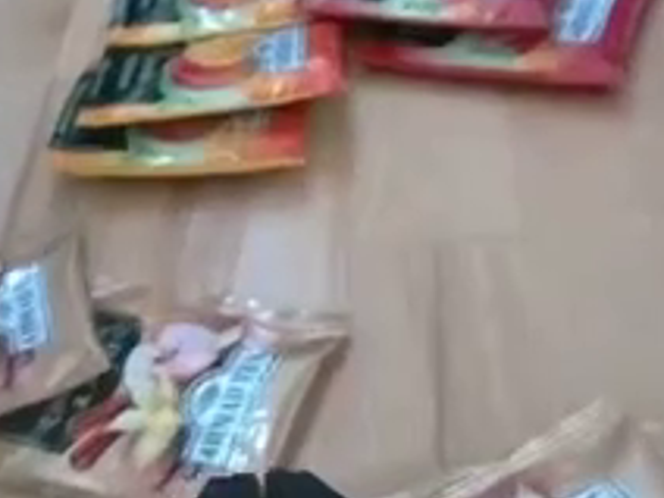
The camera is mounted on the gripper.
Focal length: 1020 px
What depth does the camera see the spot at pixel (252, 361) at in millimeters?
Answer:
I'd say 236 millimetres.
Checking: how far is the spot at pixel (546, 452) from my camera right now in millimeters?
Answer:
Its depth is about 200 millimetres.
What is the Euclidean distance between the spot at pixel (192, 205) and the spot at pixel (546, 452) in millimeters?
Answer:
roughly 123 millimetres
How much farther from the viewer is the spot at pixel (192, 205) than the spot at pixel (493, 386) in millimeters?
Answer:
Looks like 49 millimetres.
